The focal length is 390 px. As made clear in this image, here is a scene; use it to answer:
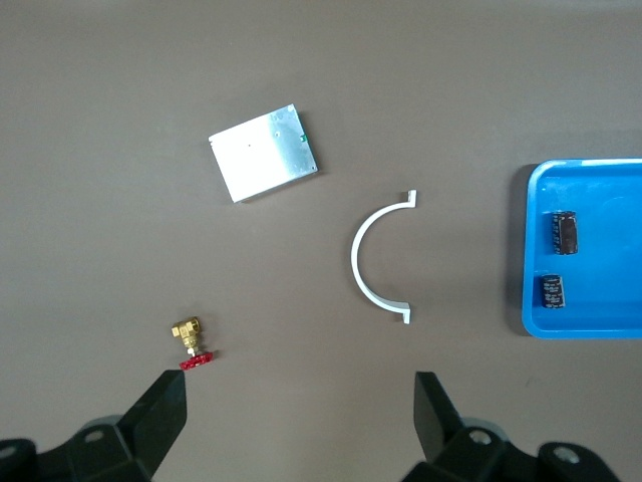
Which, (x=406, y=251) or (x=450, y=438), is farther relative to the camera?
(x=406, y=251)

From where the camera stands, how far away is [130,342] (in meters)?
0.626

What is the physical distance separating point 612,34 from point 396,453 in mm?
714

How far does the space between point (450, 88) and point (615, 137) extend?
0.255m

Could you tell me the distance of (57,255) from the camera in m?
0.611

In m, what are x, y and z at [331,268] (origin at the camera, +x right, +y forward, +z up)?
(0.011, 0.603, -0.036)

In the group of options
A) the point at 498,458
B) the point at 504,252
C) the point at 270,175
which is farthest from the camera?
the point at 504,252

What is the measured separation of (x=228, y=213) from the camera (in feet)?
1.960

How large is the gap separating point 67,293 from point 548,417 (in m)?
0.799

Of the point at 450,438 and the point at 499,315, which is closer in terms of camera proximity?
the point at 450,438

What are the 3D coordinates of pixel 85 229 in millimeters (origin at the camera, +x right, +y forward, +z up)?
(-374, 605, 25)

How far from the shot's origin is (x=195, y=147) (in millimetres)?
586

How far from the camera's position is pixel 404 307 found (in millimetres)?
589

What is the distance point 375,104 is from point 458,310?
339 mm

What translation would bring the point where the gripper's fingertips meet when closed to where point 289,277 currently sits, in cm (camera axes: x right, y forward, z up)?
(-4.4, 44.2, 1.2)

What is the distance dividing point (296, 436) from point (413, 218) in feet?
1.320

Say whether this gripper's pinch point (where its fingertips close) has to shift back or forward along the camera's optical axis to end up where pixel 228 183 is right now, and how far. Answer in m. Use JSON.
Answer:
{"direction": "forward", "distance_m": 0.389}

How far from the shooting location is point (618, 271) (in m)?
0.593

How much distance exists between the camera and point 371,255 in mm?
599

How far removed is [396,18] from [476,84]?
15.1 centimetres

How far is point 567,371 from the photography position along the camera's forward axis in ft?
2.012

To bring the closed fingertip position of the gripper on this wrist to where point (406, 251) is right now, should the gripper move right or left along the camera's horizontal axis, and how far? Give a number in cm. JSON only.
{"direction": "right", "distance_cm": 13.7}

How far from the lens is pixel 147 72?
57.5 cm

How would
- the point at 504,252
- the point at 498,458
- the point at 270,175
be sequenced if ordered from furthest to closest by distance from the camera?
the point at 504,252, the point at 270,175, the point at 498,458

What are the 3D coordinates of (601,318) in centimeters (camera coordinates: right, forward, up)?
(43.0, 59.7, -11.4)

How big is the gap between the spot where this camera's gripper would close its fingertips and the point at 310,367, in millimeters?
478

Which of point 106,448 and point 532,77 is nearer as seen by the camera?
point 106,448
